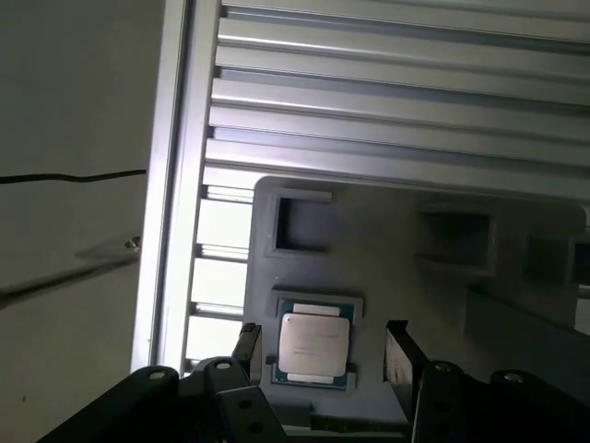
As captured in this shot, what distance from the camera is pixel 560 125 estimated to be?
238 mm

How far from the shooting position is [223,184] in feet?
0.796

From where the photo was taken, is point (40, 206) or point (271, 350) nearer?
point (271, 350)

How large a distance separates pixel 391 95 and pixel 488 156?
0.076 m

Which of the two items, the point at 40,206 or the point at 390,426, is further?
the point at 40,206

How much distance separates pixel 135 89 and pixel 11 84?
0.368m

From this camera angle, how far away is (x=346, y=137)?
241mm

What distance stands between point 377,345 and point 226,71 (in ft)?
0.679

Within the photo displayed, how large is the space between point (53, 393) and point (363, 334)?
1.229 metres

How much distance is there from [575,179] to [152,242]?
0.935 ft

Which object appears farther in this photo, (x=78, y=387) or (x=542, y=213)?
(x=78, y=387)

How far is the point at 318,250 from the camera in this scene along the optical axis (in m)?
0.236

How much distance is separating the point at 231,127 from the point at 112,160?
95.5cm

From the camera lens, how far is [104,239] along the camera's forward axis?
1.059m

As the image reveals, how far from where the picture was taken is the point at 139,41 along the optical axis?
1042 millimetres

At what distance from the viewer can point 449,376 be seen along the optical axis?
0.329ft

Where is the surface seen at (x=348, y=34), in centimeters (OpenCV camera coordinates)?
(3.5, -12.6, 23.8)

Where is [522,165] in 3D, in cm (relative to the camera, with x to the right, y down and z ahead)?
(15.0, -4.0, 23.9)

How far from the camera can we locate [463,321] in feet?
0.779

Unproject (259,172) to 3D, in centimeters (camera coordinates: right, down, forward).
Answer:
(-2.4, -3.6, 24.2)

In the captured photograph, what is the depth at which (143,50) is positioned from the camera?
1.043m
